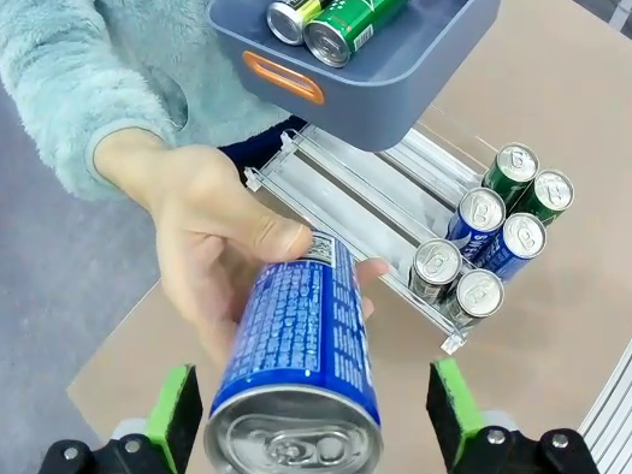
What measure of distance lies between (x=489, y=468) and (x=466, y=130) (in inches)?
24.70

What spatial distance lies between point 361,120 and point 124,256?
1529 millimetres

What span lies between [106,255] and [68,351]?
42.9cm

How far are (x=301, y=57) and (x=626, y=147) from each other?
0.59 meters

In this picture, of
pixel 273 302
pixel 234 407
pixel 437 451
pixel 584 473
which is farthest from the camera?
pixel 437 451

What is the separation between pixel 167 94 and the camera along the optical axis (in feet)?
1.66

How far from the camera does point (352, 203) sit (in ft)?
2.01

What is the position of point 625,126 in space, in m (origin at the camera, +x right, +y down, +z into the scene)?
(0.550, -0.195, 0.613)

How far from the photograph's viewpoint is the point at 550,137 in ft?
2.03

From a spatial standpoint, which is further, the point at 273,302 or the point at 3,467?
the point at 3,467

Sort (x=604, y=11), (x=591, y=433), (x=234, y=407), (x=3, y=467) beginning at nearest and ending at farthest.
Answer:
(x=234, y=407)
(x=591, y=433)
(x=3, y=467)
(x=604, y=11)

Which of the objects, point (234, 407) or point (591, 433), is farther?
point (591, 433)

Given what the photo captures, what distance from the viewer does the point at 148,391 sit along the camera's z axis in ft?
1.84

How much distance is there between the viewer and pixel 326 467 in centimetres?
11.7

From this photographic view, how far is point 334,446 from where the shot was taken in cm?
11.5

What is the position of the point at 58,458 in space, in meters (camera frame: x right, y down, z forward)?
(-0.061, 0.053, 0.080)

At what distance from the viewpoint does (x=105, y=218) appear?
167.9 centimetres

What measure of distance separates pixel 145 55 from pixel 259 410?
46.7 centimetres

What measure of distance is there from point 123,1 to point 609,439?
96.0cm

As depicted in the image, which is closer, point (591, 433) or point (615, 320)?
point (615, 320)

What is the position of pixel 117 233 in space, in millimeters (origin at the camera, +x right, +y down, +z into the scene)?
(-814, -12, 1648)

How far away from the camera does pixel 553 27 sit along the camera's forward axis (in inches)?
27.37

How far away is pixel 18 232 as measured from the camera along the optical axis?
1.71 meters
